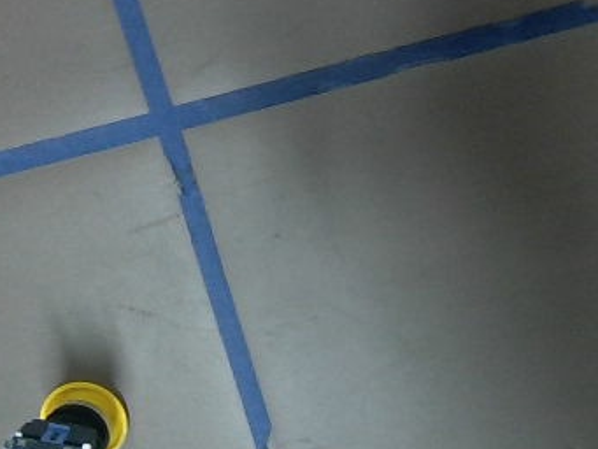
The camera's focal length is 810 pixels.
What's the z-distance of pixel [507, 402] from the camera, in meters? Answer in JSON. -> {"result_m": 0.350}
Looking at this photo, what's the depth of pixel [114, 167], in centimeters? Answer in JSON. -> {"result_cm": 33.6}
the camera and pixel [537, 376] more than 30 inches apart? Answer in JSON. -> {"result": false}
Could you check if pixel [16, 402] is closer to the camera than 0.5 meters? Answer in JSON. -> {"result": true}
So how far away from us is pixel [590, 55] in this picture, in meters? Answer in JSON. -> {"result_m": 0.323}
